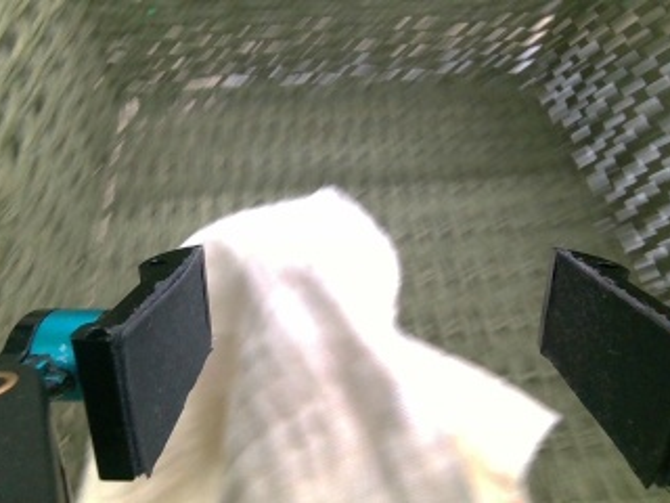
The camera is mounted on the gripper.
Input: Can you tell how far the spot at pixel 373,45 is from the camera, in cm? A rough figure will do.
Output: Around 26 cm.
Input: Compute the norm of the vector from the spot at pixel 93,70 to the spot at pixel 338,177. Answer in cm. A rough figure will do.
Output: Looks like 13 cm.
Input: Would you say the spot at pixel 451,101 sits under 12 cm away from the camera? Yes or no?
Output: No
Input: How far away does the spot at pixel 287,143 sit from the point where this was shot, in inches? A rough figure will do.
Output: Roughly 10 in.
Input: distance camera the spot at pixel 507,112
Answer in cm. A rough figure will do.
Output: That's 27 cm.
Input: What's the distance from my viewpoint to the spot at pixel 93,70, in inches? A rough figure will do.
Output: Approximately 9 in.
